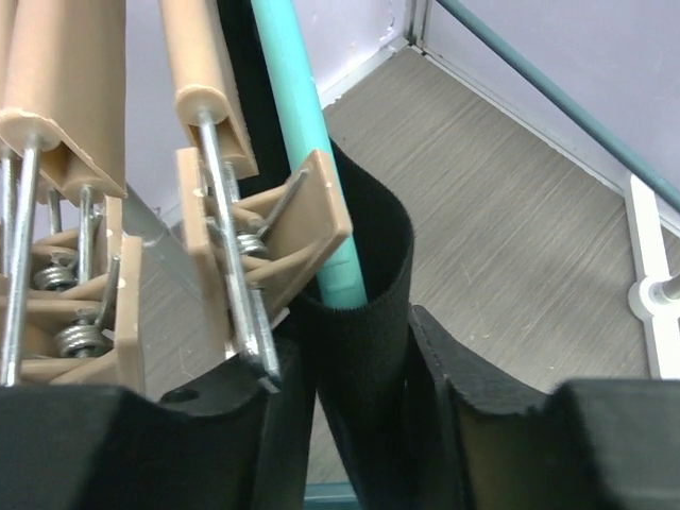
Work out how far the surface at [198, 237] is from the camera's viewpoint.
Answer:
8.5cm
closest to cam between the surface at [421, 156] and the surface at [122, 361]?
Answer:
The surface at [122, 361]
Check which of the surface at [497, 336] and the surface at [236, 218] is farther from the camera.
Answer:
The surface at [497, 336]
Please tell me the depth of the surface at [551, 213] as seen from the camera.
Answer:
59.6cm
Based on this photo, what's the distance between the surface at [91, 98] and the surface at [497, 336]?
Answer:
51.2cm
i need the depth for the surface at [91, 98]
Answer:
10.1cm
